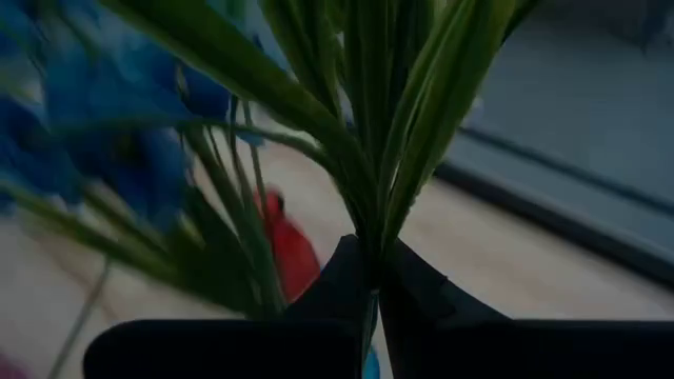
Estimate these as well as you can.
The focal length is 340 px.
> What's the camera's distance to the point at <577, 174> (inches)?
Judging by eye, the point at <577, 174> is 53.4 in from the camera.
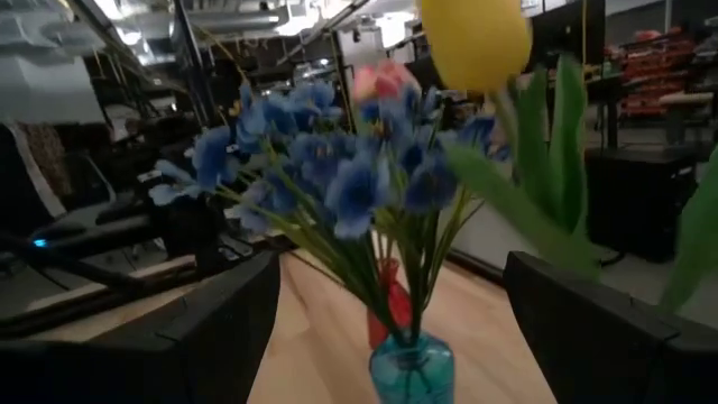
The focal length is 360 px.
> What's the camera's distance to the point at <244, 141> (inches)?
Judging by eye, the point at <244, 141> is 8.4 in from the camera.
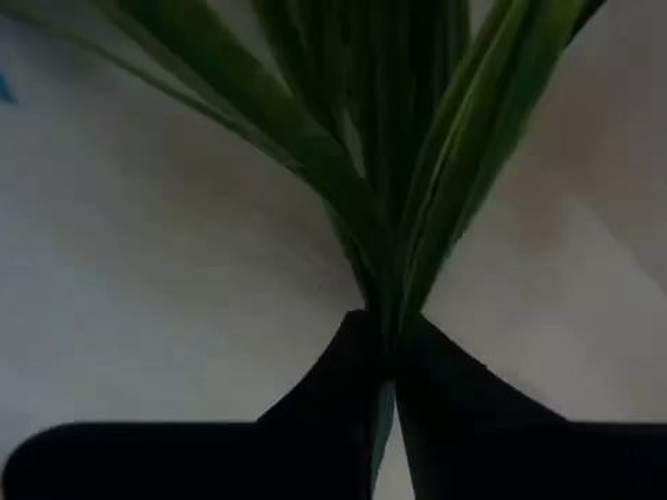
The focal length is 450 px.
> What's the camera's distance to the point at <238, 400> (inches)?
Judging by eye, the point at <238, 400> is 5.1 in from the camera.
